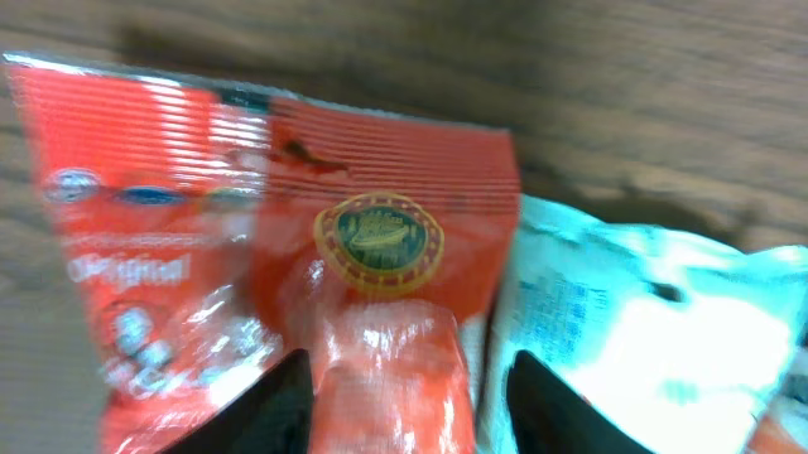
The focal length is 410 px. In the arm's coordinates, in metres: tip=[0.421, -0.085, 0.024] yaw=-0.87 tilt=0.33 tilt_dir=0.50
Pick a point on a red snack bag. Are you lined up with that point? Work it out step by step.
Red snack bag: at (149, 172)
Spot straight below the gripper: (402, 369)
Error right in the picture ≈ -0.059 m
Error up in the picture ≈ 0.046 m
Picture right, in the arm's axes = (cos(yaw), sin(yaw)) = (cos(-0.87), sin(-0.87)) = (0.645, -0.764)
Picture up, in the arm's axes = (-sin(yaw), cos(yaw)) = (0.764, 0.645)
Move = error right * picture right + error up * picture up = -0.059 * (0.645, -0.764) + 0.046 * (0.764, 0.645) = (-0.003, 0.075) m
New position = tip + move = (0.421, -0.085) + (-0.003, 0.075) = (0.418, -0.010) m
Length of the move = sqrt((-0.003)^2 + 0.075^2) = 0.075 m
Lined up (within 0.02 m)? 0.075 >= 0.02, so no
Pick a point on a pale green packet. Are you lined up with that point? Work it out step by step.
Pale green packet: at (658, 315)
Spot straight below the gripper: (402, 369)
Error right in the picture ≈ 0.069 m
Error up in the picture ≈ 0.009 m
Picture right, in the arm's axes = (cos(yaw), sin(yaw)) = (cos(-0.87), sin(-0.87)) = (0.645, -0.764)
Picture up, in the arm's axes = (-sin(yaw), cos(yaw)) = (0.764, 0.645)
Move = error right * picture right + error up * picture up = 0.069 * (0.645, -0.764) + 0.009 * (0.764, 0.645) = (0.051, -0.047) m
New position = tip + move = (0.421, -0.085) + (0.051, -0.047) = (0.472, -0.132) m
Length of the move = sqrt(0.051^2 + (-0.047)^2) = 0.069 m
Lined up (within 0.02 m)? 0.069 >= 0.02, so no
